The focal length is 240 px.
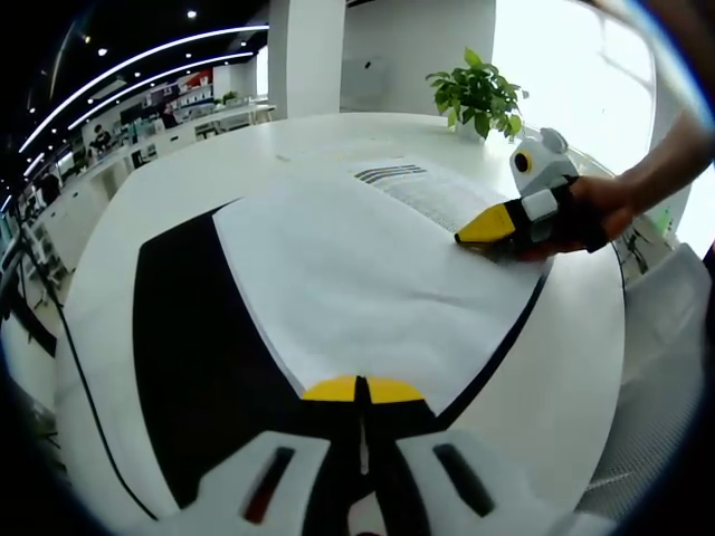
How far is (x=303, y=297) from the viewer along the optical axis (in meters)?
0.162

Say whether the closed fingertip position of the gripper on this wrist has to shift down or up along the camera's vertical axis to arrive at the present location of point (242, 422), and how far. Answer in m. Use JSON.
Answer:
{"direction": "down", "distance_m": 0.026}

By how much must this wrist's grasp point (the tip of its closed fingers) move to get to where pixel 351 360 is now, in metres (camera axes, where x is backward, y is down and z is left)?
(-0.014, -0.005, 0.009)

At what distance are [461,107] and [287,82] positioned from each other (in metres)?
2.261

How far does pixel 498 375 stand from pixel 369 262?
129 mm

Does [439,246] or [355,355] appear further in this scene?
[439,246]

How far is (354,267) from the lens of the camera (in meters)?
0.184

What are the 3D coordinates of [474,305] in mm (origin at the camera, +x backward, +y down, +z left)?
(-158, 28, -84)

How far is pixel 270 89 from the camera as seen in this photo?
2.140m

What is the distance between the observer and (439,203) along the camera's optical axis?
26.1cm

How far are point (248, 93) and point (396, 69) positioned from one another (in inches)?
189.13

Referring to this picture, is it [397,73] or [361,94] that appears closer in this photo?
[397,73]

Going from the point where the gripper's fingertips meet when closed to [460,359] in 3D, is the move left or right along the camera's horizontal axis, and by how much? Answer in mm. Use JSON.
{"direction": "right", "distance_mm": 59}

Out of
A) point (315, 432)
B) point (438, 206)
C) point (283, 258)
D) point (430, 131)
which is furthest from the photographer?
point (430, 131)

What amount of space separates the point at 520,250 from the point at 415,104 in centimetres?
287.4

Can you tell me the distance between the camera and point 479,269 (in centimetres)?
18.3

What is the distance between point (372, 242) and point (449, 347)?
0.364ft

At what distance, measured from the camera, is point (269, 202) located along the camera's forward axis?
10.21 inches

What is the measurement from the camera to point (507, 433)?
0.305ft

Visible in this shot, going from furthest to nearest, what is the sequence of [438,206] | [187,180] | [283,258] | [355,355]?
[187,180] > [438,206] > [283,258] > [355,355]

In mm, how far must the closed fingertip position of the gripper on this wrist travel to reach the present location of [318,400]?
41

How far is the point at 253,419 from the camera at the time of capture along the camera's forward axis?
99 millimetres

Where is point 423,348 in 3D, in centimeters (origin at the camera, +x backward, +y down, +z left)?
(-13.5, 5.0, -3.9)

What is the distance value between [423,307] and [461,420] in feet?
0.264

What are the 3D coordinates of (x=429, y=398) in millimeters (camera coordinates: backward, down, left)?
(-113, 72, -38)

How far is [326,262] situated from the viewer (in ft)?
0.616

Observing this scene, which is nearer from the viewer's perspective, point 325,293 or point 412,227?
point 325,293
